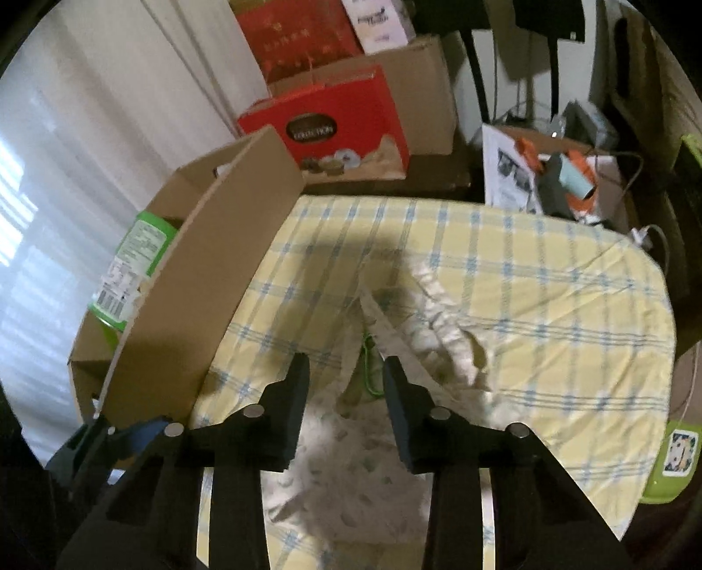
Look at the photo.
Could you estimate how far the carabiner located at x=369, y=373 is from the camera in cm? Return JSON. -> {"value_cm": 17.3}
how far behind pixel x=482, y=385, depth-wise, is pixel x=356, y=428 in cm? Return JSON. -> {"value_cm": 2.7}
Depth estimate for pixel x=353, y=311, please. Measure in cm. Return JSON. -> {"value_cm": 20.4}
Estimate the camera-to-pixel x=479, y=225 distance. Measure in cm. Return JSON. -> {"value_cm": 20.1}
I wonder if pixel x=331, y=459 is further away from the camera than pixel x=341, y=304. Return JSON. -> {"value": false}
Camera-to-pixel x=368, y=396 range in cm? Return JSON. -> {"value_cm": 16.5}
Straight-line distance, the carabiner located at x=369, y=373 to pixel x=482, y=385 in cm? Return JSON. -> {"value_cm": 7.5}
